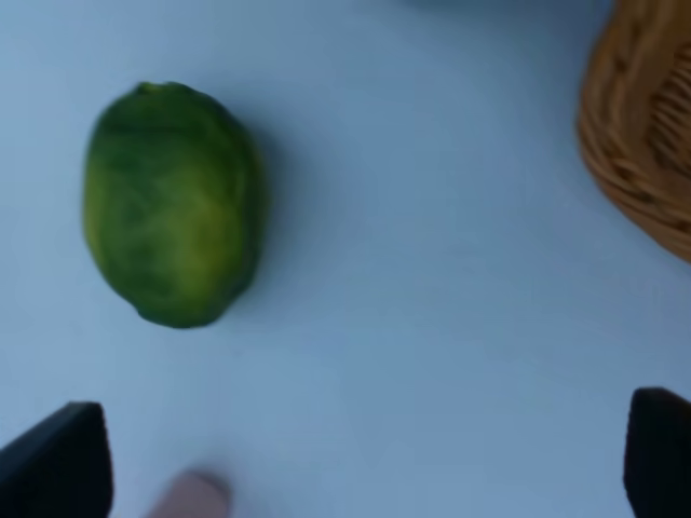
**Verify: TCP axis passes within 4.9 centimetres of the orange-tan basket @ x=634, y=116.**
no

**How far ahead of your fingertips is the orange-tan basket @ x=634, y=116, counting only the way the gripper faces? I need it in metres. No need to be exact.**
About 0.13 metres.

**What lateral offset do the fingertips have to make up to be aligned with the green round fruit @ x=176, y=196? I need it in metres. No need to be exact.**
Around 0.06 metres left.

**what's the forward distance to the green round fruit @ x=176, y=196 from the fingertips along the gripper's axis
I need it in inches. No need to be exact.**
It's 4 inches.

